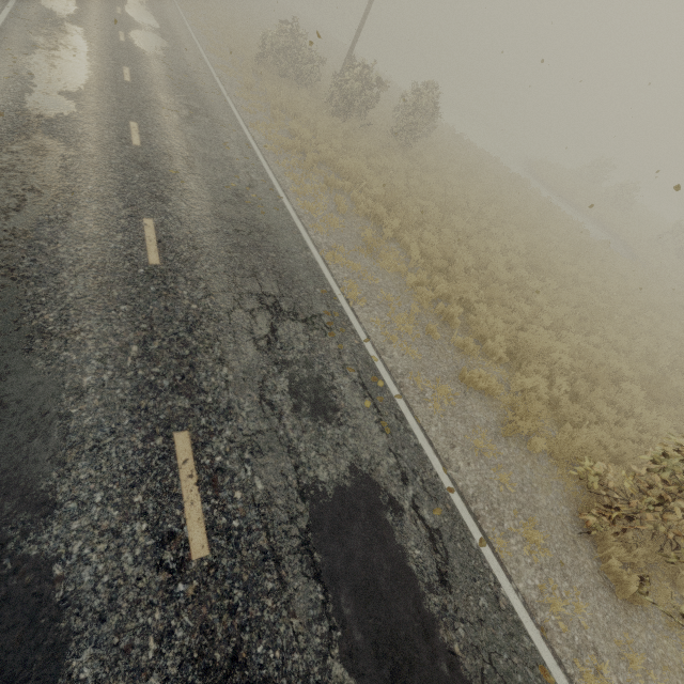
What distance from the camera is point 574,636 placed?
466cm

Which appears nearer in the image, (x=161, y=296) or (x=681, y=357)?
(x=161, y=296)

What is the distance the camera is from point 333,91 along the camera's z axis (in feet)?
60.1

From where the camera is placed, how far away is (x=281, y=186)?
1070 centimetres

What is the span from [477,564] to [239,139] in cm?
1343

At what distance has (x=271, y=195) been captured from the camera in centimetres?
988

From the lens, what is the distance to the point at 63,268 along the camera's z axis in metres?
5.57

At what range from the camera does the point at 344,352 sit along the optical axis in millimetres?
6562

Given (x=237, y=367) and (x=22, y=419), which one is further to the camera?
(x=237, y=367)

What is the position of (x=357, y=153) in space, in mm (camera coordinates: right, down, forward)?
(700, -8519, 15445)

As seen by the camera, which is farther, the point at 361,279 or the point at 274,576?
the point at 361,279

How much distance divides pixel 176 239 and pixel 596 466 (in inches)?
365

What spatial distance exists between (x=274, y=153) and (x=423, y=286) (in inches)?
302

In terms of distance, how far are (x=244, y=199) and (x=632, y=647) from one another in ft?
37.2

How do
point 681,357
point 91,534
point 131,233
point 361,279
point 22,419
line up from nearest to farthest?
1. point 91,534
2. point 22,419
3. point 131,233
4. point 361,279
5. point 681,357

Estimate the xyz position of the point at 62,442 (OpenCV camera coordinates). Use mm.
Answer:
(-3216, 1162, 3936)

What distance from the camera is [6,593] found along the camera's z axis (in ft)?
9.95

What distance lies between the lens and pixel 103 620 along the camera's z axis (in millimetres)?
3109

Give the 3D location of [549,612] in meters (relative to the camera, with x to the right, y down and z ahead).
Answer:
(2.88, 3.76, 4.75)

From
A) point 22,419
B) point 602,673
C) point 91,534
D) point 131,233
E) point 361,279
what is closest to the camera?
point 91,534

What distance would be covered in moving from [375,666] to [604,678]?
3250mm

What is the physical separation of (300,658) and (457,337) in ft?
21.4

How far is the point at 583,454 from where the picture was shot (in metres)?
6.52
